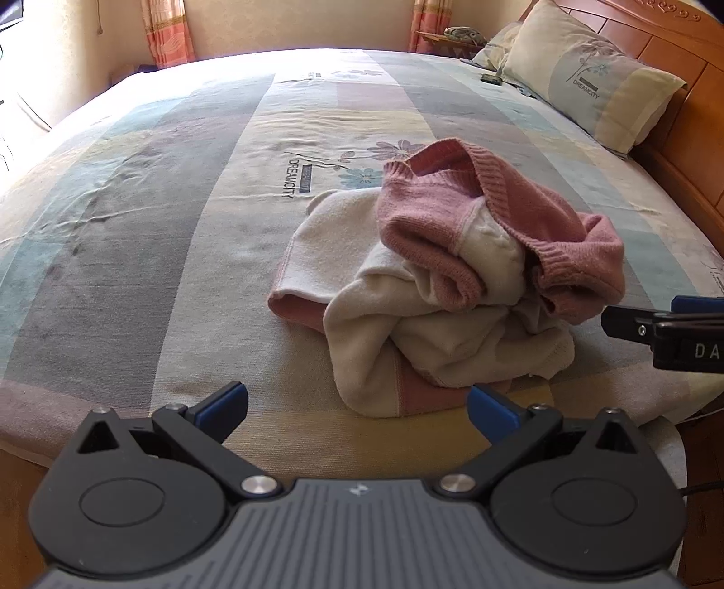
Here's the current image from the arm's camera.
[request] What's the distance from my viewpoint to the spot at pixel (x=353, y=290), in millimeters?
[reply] 226
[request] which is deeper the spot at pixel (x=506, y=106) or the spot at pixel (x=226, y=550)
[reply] spot at pixel (x=506, y=106)
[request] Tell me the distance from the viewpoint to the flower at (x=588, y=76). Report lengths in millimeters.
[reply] 621
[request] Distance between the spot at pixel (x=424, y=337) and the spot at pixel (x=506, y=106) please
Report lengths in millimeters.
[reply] 852
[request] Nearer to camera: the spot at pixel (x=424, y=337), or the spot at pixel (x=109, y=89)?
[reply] spot at pixel (x=424, y=337)
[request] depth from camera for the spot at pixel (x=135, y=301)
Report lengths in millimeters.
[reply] 282
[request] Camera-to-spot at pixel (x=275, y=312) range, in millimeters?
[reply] 265
